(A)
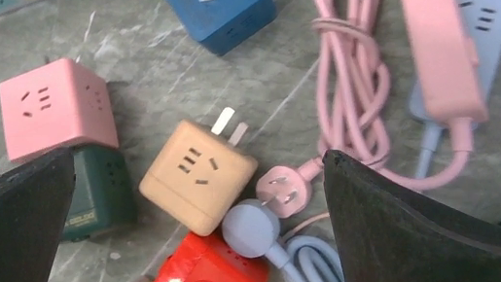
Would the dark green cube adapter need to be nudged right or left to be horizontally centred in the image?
Right

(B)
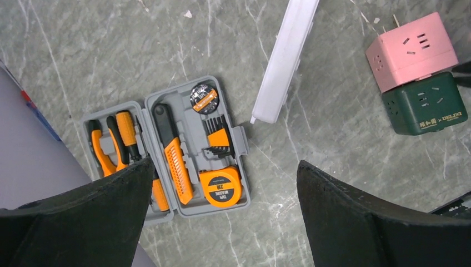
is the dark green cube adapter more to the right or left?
Right

